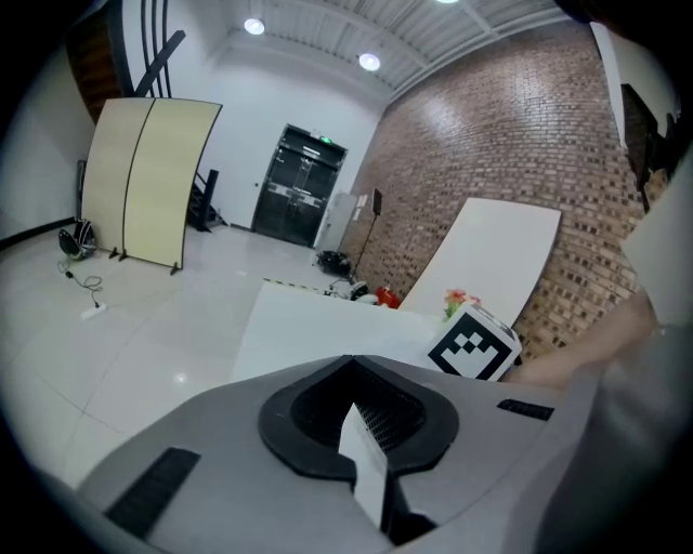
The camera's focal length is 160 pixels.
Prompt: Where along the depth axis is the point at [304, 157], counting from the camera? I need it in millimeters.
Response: 4000

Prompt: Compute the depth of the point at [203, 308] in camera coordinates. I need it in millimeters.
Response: 1126

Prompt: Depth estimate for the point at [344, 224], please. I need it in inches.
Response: 164.8

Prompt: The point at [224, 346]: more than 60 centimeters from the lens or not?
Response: yes

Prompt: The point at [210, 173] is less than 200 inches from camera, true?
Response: yes

